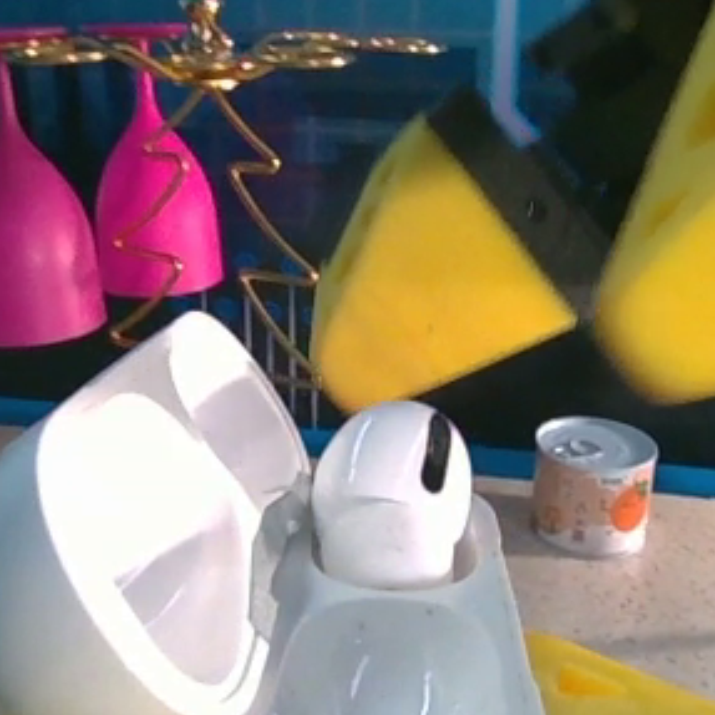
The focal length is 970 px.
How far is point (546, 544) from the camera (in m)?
0.614
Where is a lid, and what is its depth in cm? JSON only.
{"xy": [103, 546], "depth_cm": 5.5}
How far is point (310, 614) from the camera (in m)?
0.073
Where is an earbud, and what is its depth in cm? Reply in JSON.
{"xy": [392, 484], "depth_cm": 8.4}
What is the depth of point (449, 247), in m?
0.208
